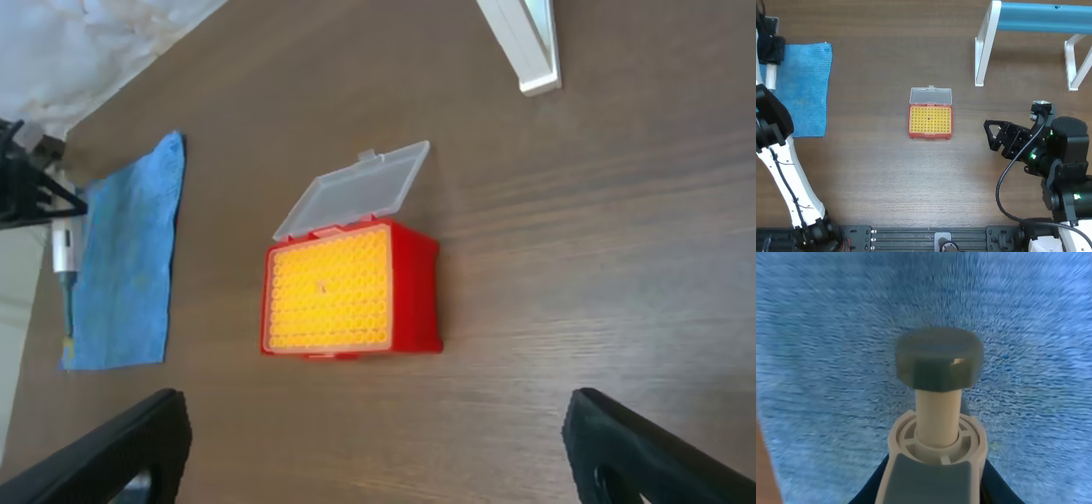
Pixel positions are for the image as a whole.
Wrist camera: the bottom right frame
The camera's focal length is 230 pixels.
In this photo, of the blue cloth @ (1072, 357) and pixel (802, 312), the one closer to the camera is the blue cloth @ (1072, 357).
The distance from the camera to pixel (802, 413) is 0.19 m.
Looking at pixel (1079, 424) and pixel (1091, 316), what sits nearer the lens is pixel (1091, 316).
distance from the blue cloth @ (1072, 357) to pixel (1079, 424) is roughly 0.05 m
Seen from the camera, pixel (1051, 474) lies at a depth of 0.16 m.
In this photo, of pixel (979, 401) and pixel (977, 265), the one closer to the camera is pixel (977, 265).
